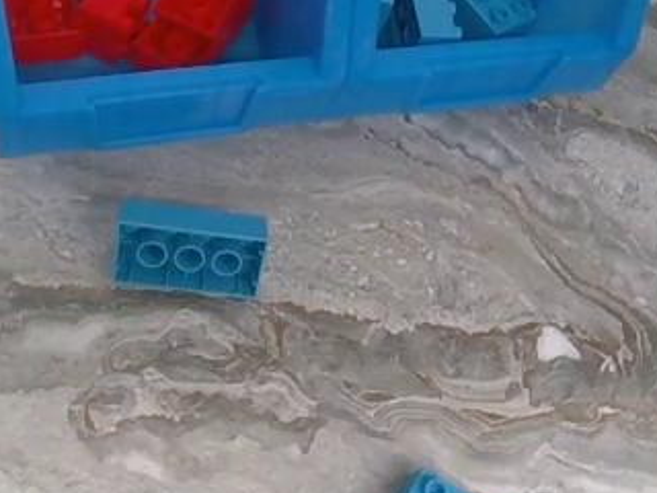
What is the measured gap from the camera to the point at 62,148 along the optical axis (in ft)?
1.132

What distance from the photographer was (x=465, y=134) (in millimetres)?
439

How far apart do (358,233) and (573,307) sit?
0.366 ft

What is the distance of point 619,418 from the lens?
0.385 meters

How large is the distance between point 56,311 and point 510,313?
21.2 cm

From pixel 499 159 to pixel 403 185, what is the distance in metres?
0.059

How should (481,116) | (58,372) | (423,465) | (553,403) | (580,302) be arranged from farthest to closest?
(481,116)
(580,302)
(553,403)
(423,465)
(58,372)

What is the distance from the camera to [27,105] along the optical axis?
31.6 cm

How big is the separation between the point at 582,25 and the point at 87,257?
273 mm

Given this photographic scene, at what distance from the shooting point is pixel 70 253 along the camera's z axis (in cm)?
35.1

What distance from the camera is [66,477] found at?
12.13 inches

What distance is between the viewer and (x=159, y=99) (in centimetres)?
33.7

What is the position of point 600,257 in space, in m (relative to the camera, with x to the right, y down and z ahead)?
(0.136, 0.006, 0.424)

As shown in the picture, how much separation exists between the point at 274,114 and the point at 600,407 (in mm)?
203

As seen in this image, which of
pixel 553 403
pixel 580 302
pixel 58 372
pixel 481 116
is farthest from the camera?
pixel 481 116

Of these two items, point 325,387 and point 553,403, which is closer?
point 325,387

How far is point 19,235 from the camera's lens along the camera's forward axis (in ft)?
1.144

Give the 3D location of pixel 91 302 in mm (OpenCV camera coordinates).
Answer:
(-104, 25, 344)

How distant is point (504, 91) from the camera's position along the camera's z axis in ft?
1.361

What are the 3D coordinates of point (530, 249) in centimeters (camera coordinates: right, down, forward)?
(10.0, 0.2, 41.6)

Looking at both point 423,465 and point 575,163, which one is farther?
point 575,163

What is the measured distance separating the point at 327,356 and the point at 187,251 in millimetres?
78
